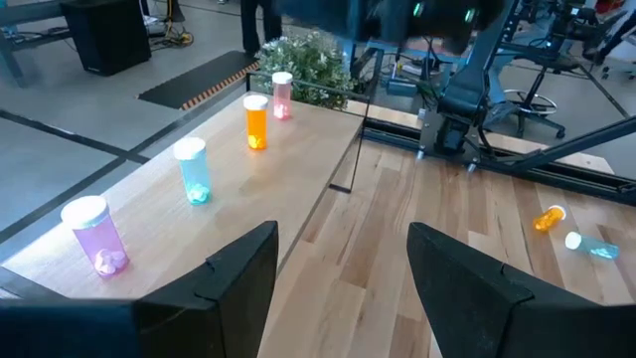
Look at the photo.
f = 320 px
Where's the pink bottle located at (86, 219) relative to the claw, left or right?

left

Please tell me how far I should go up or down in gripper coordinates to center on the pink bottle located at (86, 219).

down: 40 mm

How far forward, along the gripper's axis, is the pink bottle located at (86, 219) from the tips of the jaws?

approx. 92 mm

